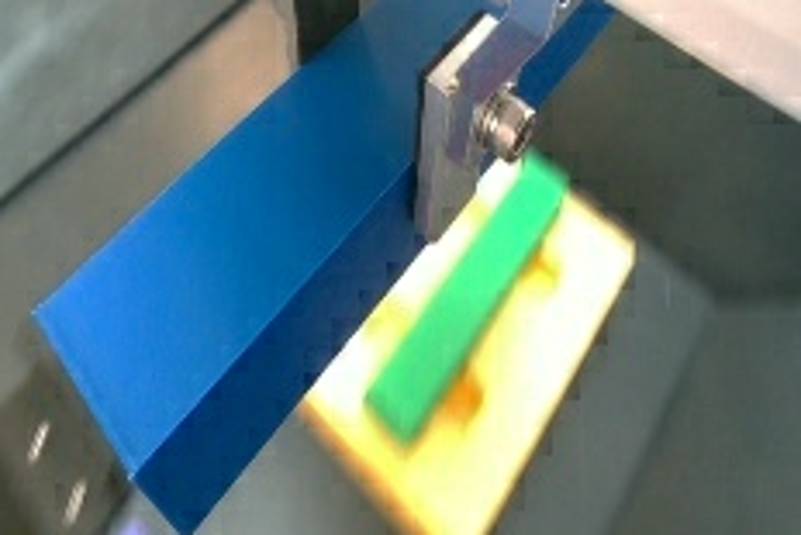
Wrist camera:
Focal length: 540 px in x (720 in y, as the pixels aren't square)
- the green bar @ 419,374 distance from lens: 34.8 cm
- distance the long dark blue rectangular bar @ 188,336 to the green bar @ 419,374: 26.0 cm
- camera range to the long dark blue rectangular bar @ 188,336: 10.3 cm
- length of the green bar @ 419,374: 20.1 cm
